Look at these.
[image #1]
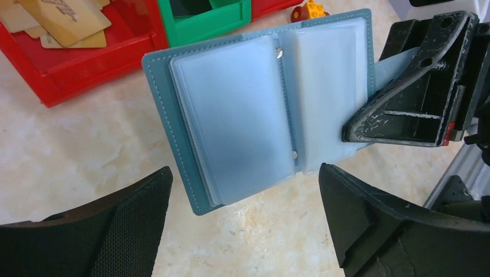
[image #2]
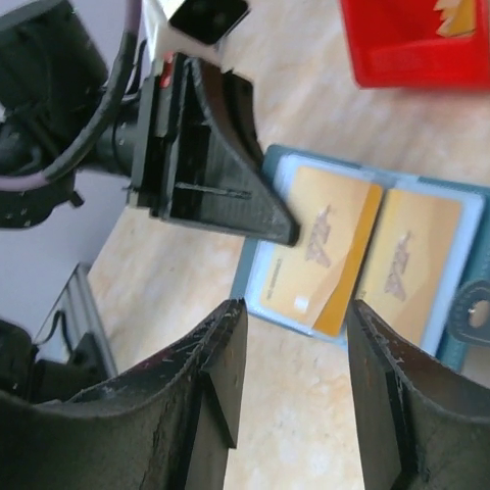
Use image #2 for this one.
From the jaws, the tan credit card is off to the right as seen in the photo.
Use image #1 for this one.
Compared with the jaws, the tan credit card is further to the left in the image.
